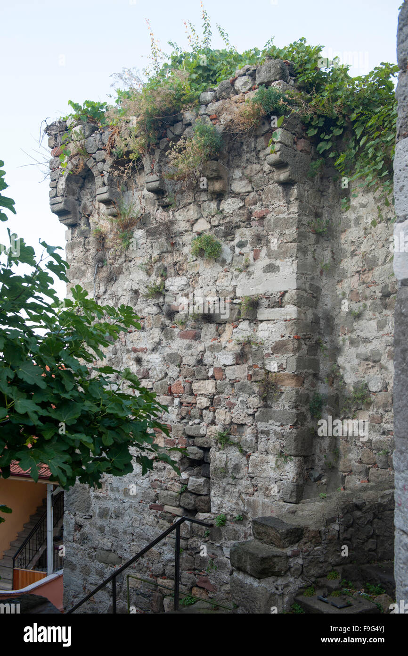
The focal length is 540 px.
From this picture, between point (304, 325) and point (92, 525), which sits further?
point (92, 525)

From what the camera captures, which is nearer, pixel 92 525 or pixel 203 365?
pixel 203 365

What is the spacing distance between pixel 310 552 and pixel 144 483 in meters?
2.71

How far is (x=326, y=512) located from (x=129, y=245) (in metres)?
3.85

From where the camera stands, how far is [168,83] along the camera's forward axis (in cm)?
574

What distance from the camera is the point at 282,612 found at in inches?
133

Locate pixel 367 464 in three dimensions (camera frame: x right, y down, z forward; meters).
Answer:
(1.43, 1.19, 4.77)

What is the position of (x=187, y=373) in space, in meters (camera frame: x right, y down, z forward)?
(-0.17, 0.47, 5.66)

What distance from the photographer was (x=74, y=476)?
3178 millimetres

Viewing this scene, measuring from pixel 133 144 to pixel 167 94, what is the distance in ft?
2.25

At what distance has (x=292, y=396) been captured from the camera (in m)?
4.77

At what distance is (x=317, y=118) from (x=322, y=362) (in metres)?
2.24

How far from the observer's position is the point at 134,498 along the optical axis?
6.06m

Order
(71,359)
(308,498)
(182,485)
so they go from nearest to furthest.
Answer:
1. (71,359)
2. (308,498)
3. (182,485)

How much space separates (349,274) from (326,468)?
178cm

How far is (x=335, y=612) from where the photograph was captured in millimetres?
3312

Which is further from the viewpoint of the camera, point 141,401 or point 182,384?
point 182,384

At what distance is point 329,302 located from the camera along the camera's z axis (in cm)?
512

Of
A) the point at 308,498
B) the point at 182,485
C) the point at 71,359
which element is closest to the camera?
the point at 71,359

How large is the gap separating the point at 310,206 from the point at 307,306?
3.08 feet

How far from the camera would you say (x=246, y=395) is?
201 inches

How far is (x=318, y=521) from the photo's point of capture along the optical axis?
12.5 feet

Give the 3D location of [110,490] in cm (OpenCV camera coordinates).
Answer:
(-109, 188, 632)
